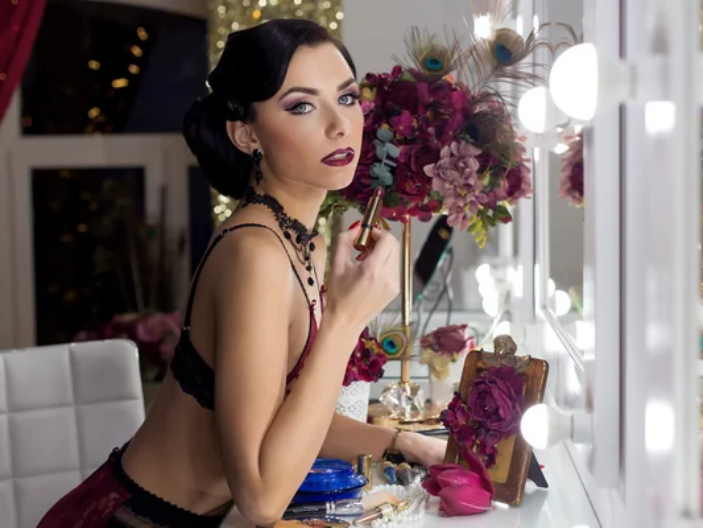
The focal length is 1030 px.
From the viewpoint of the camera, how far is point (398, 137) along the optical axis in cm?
172

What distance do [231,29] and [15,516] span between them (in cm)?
209

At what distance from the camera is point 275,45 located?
4.43 ft

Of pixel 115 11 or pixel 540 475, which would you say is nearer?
pixel 540 475

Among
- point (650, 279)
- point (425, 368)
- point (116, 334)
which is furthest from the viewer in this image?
point (116, 334)

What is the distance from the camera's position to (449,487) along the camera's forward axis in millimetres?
1329

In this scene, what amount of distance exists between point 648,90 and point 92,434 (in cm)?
144

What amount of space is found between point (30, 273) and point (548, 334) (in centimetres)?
291

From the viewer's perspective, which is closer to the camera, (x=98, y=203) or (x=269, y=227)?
(x=269, y=227)

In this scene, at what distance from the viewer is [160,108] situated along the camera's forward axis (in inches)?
172

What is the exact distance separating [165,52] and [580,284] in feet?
10.9

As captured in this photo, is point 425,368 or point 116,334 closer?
point 425,368

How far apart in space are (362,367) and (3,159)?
2.89 meters

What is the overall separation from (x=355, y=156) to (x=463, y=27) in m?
1.05

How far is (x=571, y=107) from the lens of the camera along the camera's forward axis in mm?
962

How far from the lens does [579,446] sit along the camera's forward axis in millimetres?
1360

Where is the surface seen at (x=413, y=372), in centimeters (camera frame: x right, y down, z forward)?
(14, 25, 239)

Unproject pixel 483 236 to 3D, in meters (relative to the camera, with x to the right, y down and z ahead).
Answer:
(0.23, -0.05, 1.81)

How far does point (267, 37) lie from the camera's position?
1.35 meters

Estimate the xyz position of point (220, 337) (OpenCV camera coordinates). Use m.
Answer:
(-0.16, 0.09, 1.26)

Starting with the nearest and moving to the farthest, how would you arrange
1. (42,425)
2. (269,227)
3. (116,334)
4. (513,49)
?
(269,227) < (513,49) < (42,425) < (116,334)

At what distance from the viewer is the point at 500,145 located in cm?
170

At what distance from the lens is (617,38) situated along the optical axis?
3.62 feet
